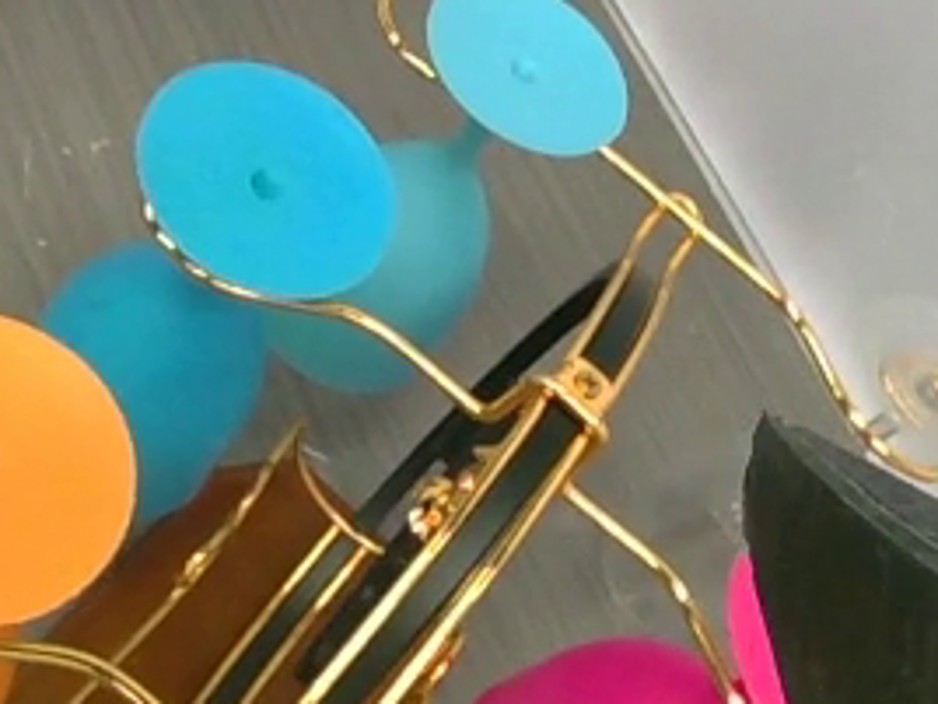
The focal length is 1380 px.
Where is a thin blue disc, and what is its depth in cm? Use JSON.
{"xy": [267, 183], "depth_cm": 37.9}
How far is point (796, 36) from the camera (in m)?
0.81
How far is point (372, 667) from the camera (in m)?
0.33
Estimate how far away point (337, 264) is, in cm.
37.5
